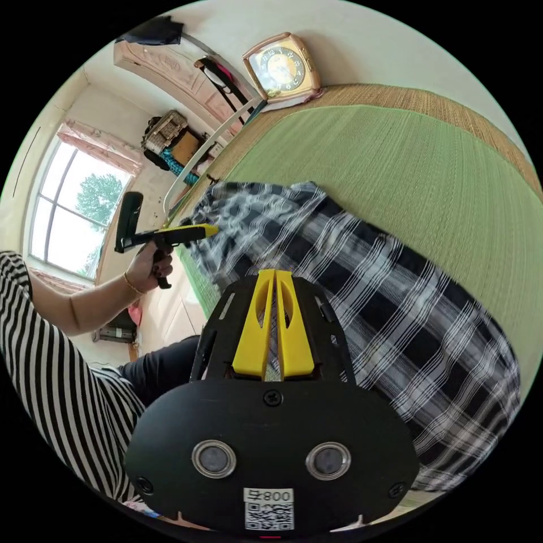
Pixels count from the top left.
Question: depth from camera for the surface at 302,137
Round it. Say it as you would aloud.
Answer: Thirteen inches.

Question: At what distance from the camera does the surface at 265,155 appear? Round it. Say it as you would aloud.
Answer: Fifteen inches.

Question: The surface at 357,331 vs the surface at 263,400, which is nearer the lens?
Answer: The surface at 263,400.

